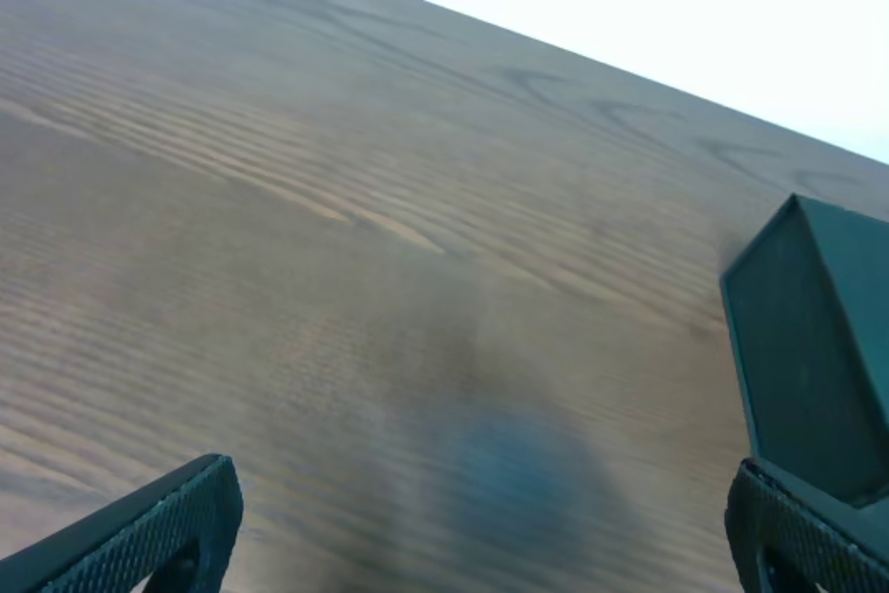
The container at column 888, row 379 left of the gripper? Yes or no? no
Tell me the along-axis distance from the gripper's tips to the container at column 888, row 379. Round it. For the fingertips to be even with the container at column 888, row 379, the arm must advance 12 cm.
